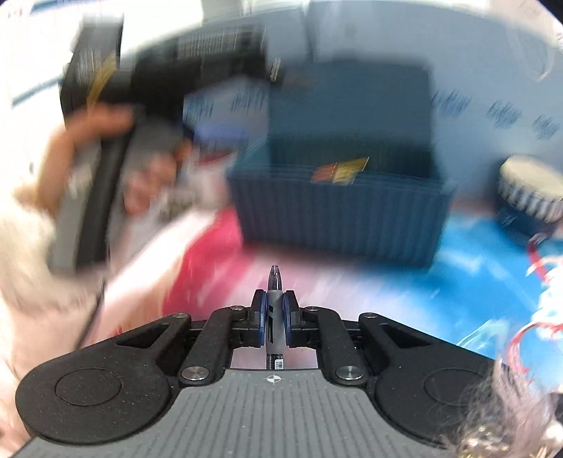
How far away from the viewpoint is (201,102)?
369 mm

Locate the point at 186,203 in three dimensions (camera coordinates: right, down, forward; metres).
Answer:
(-0.131, -0.047, 0.389)

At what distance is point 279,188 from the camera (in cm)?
24.1

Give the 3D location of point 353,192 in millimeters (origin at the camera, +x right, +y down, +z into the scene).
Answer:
(69, -35, 212)

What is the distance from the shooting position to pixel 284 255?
279 millimetres

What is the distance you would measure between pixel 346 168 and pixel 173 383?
11.88 inches

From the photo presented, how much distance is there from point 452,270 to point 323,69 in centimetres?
27.2

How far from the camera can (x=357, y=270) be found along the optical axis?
0.817ft

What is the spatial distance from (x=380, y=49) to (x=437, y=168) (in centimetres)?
15.8

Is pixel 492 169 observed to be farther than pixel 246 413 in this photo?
Yes

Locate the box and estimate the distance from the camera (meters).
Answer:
[338, 218], 0.235 meters

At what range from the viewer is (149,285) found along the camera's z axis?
27.7cm

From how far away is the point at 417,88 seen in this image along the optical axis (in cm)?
23.2

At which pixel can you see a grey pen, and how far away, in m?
(274,317), 0.113 m

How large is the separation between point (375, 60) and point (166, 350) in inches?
13.09

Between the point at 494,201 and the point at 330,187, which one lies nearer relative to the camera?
the point at 330,187

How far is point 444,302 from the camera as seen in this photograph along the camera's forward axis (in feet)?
0.652

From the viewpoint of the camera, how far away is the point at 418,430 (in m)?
0.034
